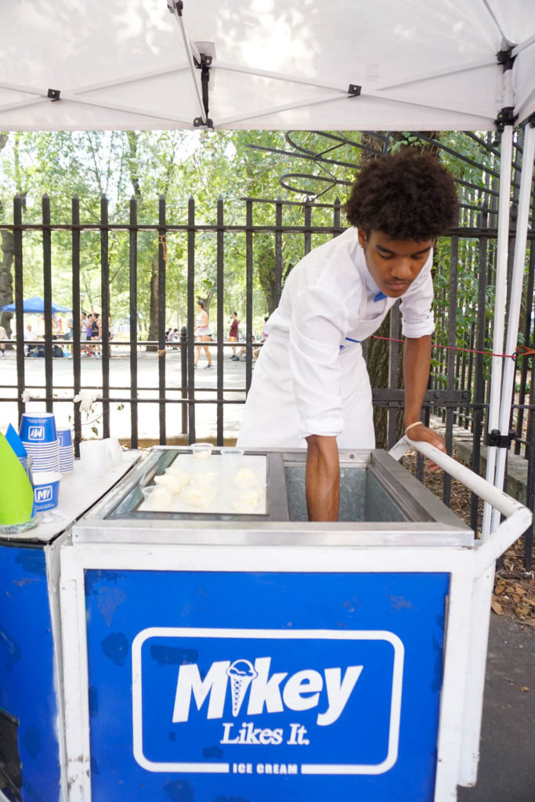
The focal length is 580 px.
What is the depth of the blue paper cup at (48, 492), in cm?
137.3
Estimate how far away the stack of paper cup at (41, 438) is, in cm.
148.2
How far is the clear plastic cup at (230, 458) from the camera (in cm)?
182.9
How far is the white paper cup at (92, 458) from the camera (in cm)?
170.9
